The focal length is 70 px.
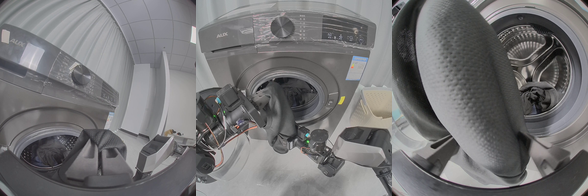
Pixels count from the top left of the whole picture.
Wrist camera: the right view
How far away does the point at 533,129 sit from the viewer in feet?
0.51

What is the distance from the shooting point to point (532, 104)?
0.24 metres

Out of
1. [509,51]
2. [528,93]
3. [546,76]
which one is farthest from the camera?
[509,51]

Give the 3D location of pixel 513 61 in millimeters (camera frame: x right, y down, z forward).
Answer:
(143, -224, 369)

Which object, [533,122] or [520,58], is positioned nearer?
[533,122]

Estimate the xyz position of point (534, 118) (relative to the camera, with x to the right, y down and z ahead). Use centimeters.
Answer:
(15.4, 7.1, 20.0)

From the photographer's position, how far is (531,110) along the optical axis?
23.6 centimetres

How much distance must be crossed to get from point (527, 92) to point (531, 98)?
1.08 inches

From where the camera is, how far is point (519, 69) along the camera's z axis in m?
0.36

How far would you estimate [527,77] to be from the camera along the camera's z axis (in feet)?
1.13

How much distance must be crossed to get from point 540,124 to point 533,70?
0.29 meters

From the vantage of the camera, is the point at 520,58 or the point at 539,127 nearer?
the point at 539,127

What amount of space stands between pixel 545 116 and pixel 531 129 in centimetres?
6.7

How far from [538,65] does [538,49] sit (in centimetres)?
9.5

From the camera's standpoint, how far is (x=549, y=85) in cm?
20.0

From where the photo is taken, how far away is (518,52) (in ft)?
1.10

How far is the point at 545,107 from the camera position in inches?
7.07
